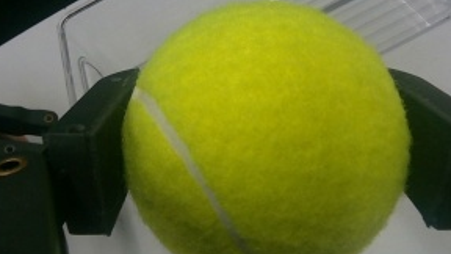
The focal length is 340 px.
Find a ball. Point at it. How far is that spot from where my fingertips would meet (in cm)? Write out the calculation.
Where the fingertips would meet: pixel (259, 118), depth ~ 11.2 cm
Ball: pixel (266, 137), depth ~ 6.4 cm
Forward = object depth - fingertip depth = 6.4 - 11.2 = -4.8 cm
Right of the fingertips ~ -0.2 cm
Down from the fingertips ~ 0.1 cm
Distance = sqrt(forward**2 + right**2 + down**2) = sqrt((-4.8)**2 + (-0.2)**2 + 0.1**2) = 4.8 cm
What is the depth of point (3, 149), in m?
0.18
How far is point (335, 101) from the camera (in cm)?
6.8
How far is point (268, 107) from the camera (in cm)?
6.5
